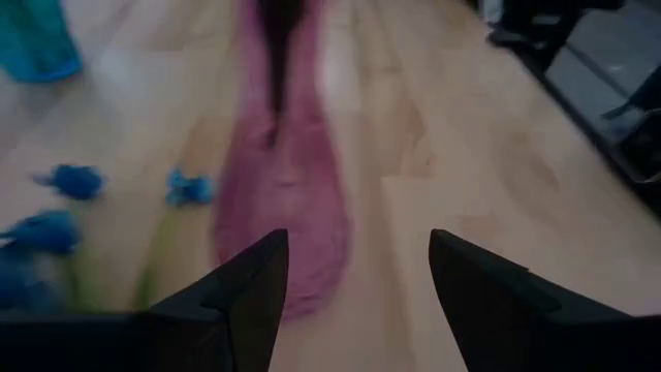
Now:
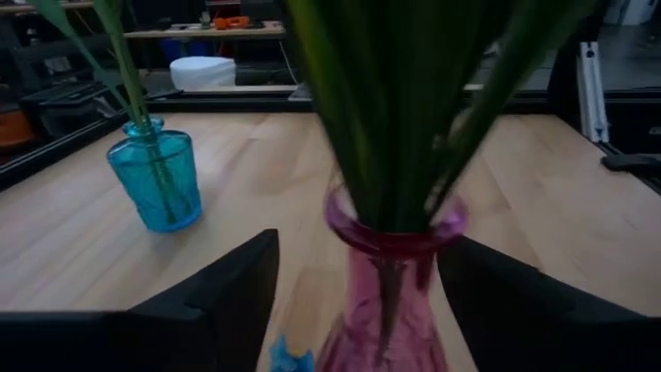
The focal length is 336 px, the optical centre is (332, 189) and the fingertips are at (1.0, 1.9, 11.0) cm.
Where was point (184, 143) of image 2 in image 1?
out of view
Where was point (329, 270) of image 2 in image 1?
[227, 116]
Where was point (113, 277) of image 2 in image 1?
out of view
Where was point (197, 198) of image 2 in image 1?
[76, 47]
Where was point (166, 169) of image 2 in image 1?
[25, 7]
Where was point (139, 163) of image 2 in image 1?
out of view
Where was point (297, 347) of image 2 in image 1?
[193, 172]
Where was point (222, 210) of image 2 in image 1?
[111, 64]
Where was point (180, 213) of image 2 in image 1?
[52, 59]
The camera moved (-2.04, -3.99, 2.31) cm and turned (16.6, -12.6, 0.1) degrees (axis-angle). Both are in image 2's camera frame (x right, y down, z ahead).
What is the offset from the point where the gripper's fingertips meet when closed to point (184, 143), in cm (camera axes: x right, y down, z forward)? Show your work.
Same point in image 1: out of view, so can't triangulate
Depth by eye ≈ 30.4 cm
Right of the camera = (x − centre x) × depth / focal length = (184 − 332) × 30.4 / 336 = -13.4 cm
Down from the camera = (y − centre y) × depth / focal length = (143 − 189) × 30.4 / 336 = -4.2 cm
Offset = (right, down, depth) − fingertips = (-13.4, -4.2, 30.4) − (1.0, 1.9, 11.0) = (-14.4, -6.1, 19.4) cm
Between the fingers? no
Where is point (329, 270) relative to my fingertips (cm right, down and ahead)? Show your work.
Same point in image 1: (227, 116)
Lens distortion: small
Corrected for the turn = (227, 116) rotated by (-16.6, 12.6, -0.1) degrees = (306, 216)
Shift in y = 216 − 270 = -54 px
Pixels from centre = 216 − 189 = 27 px
Depth = (focal length × move down − pixels from centre × move ahead) / shift = (336 × (-3.99) − 27 × 2.31) / (-54) = (-1340.64 − 62.37) / (-54) = -1403.01 / (-54) = 26.0 cm
Right of the camera = (x − centre x) × depth / focal length = (329 − 332) × 26.0 / 336 = -0.2 cm
Down from the camera = (y − centre y) × depth / focal length = (270 − 189) × 26.0 / 336 = 6.3 cm
Offset = (right, down, depth) − fingertips = (-0.2, 6.3, 26.0) − (1.0, 1.9, 11.0) = (-1.2, 4.4, 15.0) cm
Between the fingers? no
